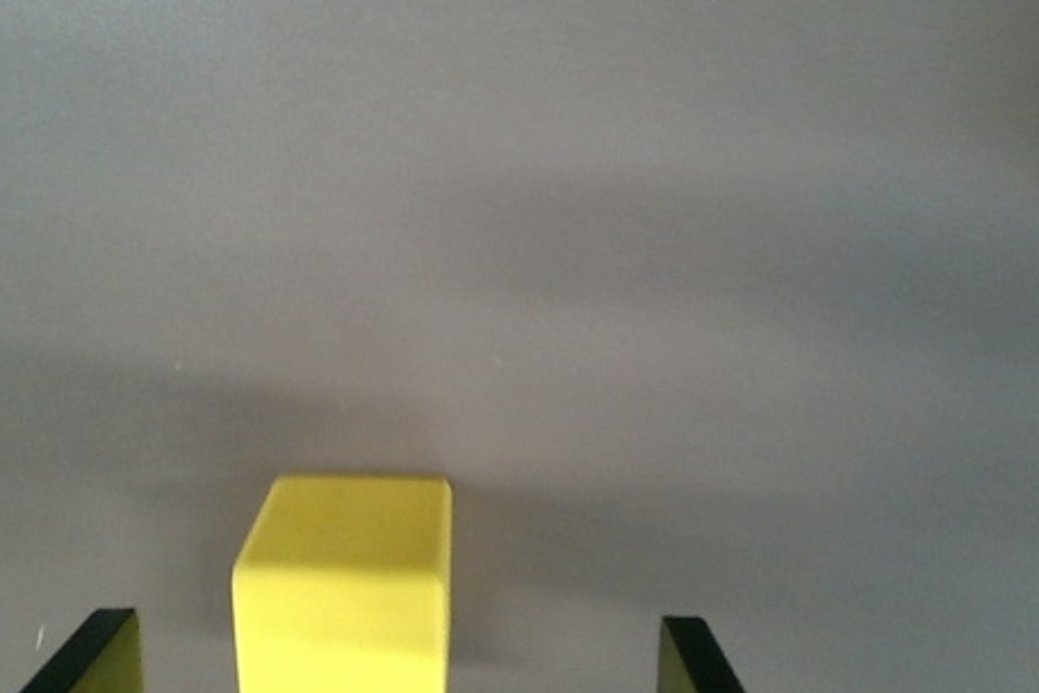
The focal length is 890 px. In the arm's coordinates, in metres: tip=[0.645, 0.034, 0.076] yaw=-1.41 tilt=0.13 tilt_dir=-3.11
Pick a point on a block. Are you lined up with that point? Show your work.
Block: pixel (342, 616)
Where the gripper would land: (429, 455)
Gap right in the picture: about -0.018 m
Gap up in the picture: about -0.019 m
Picture right, in the arm's axes = (cos(yaw), sin(yaw)) = (cos(-1.41), sin(-1.41)) = (0.160, -0.987)
Picture up, in the arm's axes = (-sin(yaw), cos(yaw)) = (0.987, 0.160)
Move = gap right * picture right + gap up * picture up = -0.018 * (0.160, -0.987) + (-0.019) * (0.987, 0.160) = (-0.022, 0.015) m
Goal = tip + move = (0.645, 0.034) + (-0.022, 0.015) = (0.623, 0.049) m
Distance to move = sqrt((-0.022)^2 + 0.015^2) = 0.027 m
Lined up (within 0.02 m)? 0.027 >= 0.02, so no
